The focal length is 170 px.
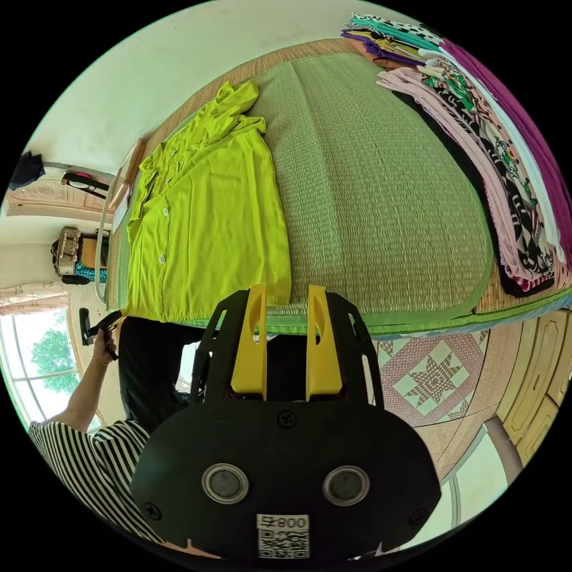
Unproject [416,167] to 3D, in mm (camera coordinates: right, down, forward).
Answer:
(171, -162, 144)

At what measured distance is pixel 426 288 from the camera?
0.150 meters

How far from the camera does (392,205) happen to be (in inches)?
6.43

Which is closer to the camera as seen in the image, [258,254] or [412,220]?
[412,220]

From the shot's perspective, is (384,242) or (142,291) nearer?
(384,242)

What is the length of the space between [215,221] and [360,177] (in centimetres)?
24.0

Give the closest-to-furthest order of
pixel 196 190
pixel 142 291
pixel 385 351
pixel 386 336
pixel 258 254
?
pixel 386 336
pixel 258 254
pixel 196 190
pixel 142 291
pixel 385 351

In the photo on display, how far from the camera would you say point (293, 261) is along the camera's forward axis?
0.213m

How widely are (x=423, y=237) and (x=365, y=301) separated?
0.105 m

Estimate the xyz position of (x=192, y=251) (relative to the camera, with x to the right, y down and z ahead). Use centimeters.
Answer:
(-18.5, -7.4, 28.7)

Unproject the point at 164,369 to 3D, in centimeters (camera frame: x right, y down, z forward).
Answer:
(-40.0, 25.6, 41.6)

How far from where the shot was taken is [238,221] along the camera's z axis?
244 mm

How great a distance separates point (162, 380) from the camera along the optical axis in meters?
0.382

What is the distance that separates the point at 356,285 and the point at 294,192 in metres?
0.151

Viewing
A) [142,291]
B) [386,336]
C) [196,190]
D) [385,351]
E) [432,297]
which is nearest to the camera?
[432,297]

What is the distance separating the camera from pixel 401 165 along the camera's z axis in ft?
0.501

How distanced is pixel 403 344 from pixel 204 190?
0.890 m

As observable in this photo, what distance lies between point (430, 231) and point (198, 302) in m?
0.371

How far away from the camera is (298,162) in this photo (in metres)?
0.206

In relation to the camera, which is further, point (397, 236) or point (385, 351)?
point (385, 351)

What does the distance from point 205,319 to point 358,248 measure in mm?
273

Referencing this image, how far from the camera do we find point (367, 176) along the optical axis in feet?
0.564

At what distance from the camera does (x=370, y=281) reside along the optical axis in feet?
0.577
